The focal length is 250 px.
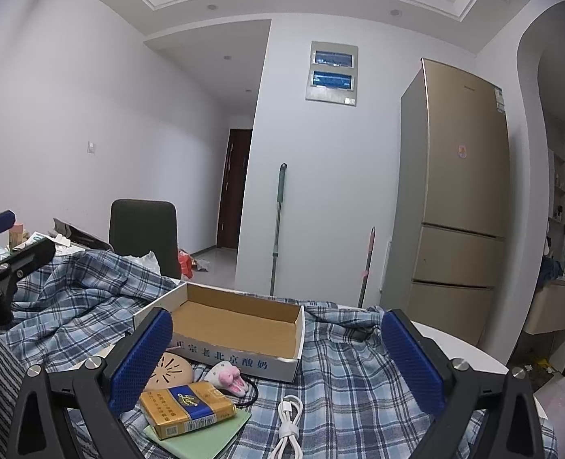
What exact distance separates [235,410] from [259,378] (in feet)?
0.273

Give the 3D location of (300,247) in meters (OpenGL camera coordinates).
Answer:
(0.112, -0.109, -1.526)

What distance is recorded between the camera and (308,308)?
488 millimetres

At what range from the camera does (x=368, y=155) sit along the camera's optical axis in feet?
4.685

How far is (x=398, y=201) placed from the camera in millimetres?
1361

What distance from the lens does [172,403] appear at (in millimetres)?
176

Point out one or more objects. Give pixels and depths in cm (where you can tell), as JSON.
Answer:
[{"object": "gold fridge", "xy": [458, 210], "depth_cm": 90.5}, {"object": "dark chair", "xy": [144, 235], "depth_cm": 109.1}, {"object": "white cable", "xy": [286, 433]}, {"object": "small pink-and-white plush toy", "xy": [229, 376], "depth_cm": 24.5}, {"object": "yellow-blue pack", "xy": [187, 409], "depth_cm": 17.4}]

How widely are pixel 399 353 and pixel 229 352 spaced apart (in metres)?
0.247

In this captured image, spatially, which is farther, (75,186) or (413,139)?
(75,186)

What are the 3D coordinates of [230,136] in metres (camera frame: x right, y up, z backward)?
(-0.943, 1.710, -4.267)

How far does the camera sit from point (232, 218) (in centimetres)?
436.7

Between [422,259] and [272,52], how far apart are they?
162.1cm

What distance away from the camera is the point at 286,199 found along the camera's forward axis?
59.99 inches

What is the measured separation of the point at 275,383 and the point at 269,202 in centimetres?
131.6

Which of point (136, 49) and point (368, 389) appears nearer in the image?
point (368, 389)

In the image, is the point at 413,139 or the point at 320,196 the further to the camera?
the point at 320,196

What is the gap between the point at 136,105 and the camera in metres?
1.869

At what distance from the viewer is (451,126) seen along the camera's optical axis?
2.867 feet
